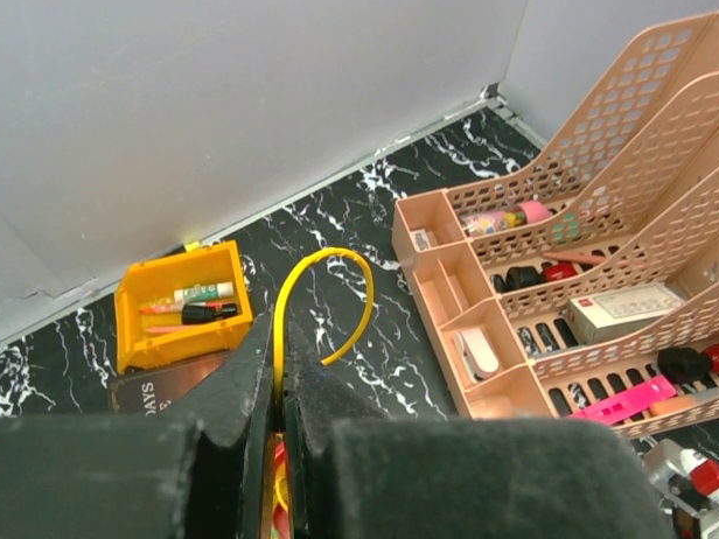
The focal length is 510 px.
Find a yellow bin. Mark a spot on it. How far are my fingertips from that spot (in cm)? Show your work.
Where the fingertips would meet: pixel (278, 324), depth ≈ 14.9 cm
Yellow bin: pixel (207, 265), depth ≈ 66.2 cm
Forward = object depth - fingertip depth = 66.2 - 14.9 = 51.3 cm
Right of the fingertips ≈ -10.1 cm
Down from the fingertips ≈ -1.6 cm
Total distance = √(forward² + right² + down²) = √(51.3² + (-10.1)² + (-1.6)²) = 52.3 cm
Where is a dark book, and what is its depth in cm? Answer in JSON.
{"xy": [145, 390], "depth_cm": 61.8}
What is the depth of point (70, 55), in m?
0.494
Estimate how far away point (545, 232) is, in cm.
63.2
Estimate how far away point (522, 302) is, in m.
0.588
